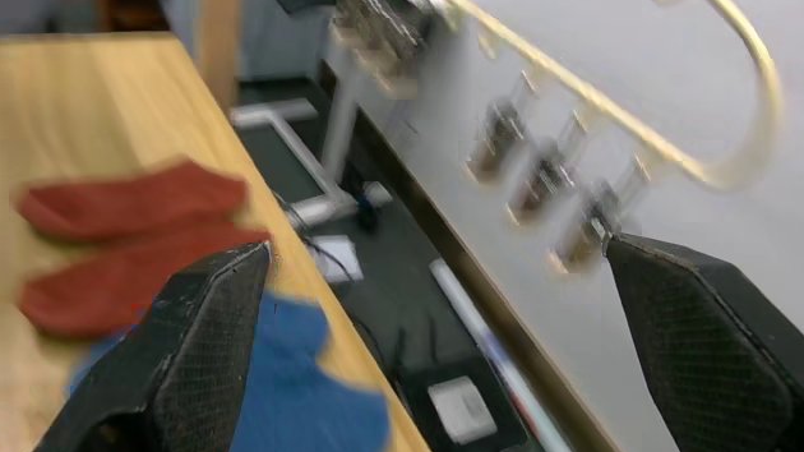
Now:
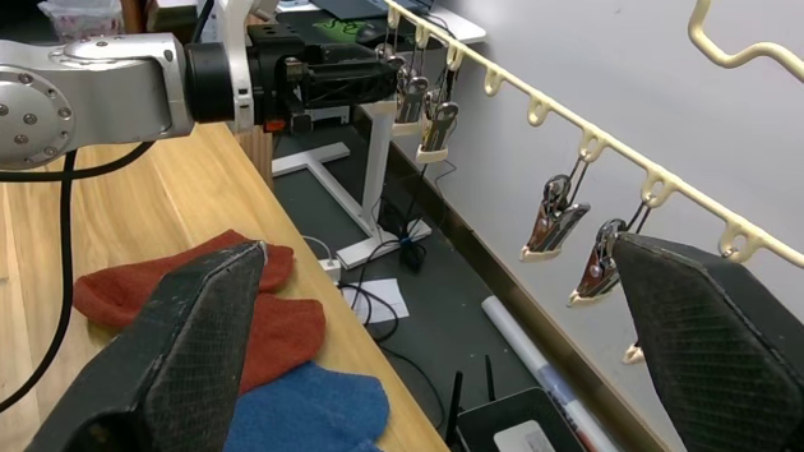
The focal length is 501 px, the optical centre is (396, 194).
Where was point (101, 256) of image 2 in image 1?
[46, 165]
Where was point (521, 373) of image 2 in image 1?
[462, 336]
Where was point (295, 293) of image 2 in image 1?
[247, 221]
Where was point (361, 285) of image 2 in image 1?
[317, 241]
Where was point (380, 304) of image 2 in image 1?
[335, 264]
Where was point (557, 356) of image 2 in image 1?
[497, 322]
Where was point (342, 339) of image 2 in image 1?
[291, 268]
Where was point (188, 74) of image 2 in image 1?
moved
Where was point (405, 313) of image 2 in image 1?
[359, 276]
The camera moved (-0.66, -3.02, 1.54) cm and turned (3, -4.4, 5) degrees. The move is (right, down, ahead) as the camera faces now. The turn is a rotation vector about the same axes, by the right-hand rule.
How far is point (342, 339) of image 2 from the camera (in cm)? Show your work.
In image 1: (291, 268)
Lens distortion: small
With the camera's turn undone = (291, 268) rotated by (-3, 4.4, -5) degrees = (338, 301)
Shift in y = 301 − 339 = -38 px
Pixels from centre = 301 − 194 = 107 px
Depth = (focal length × move down − pixels from centre × move ahead) ÷ shift = (501 × (-3.02) − 107 × 1.54) ÷ (-38) = (-1513.02 − 164.78) ÷ (-38) = -1677.8 ÷ (-38) = 44.2 cm
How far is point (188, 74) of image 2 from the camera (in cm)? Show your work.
In image 1: it moved, so can't triangulate
Estimated depth ≈ 30.4 cm
